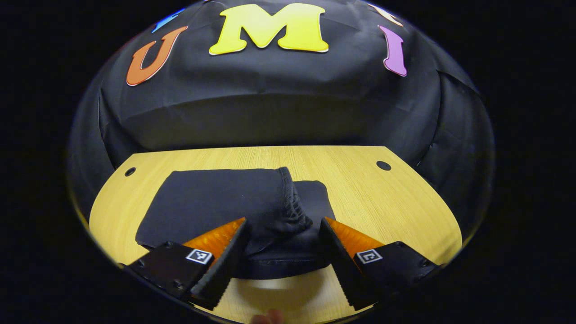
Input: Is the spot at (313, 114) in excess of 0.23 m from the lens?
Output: Yes.
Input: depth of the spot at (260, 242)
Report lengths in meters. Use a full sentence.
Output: Relative to the camera, the spot at (260, 242) sits at a depth of 0.140 m.
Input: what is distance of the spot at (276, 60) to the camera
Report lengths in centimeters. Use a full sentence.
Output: Looking through the camera, the spot at (276, 60) is about 28.0 cm away.
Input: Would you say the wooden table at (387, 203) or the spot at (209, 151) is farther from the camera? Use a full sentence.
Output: When the wooden table at (387, 203) and the spot at (209, 151) are compared by camera distance, the farther is the spot at (209, 151).
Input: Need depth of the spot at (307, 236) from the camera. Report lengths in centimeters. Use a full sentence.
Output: The z-distance from the camera to the spot at (307, 236) is 14.9 cm.
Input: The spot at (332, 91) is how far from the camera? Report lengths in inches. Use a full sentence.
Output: In this image, the depth of the spot at (332, 91) is roughly 13.9 in.
